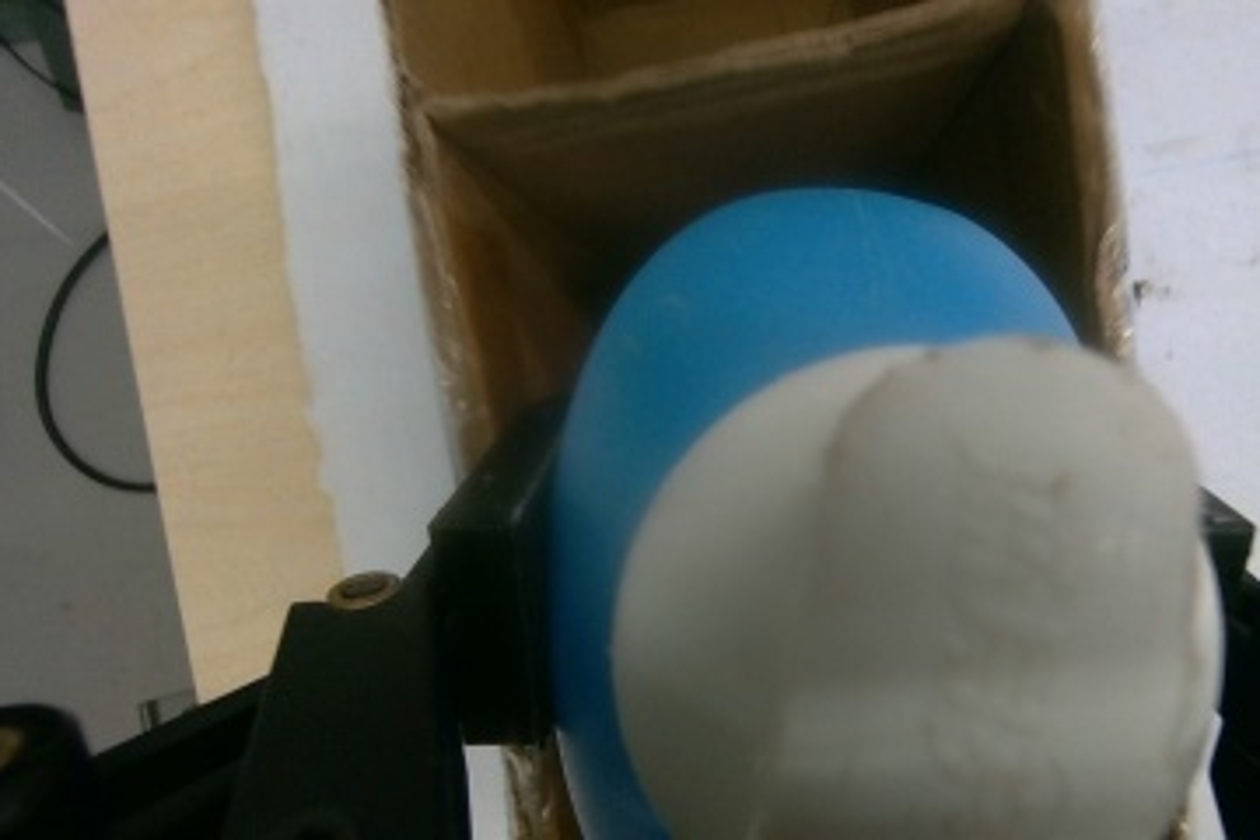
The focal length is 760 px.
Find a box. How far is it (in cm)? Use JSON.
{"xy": [607, 113], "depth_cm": 11.8}
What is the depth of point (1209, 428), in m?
0.265
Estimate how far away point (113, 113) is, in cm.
30.6
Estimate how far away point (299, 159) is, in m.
0.289
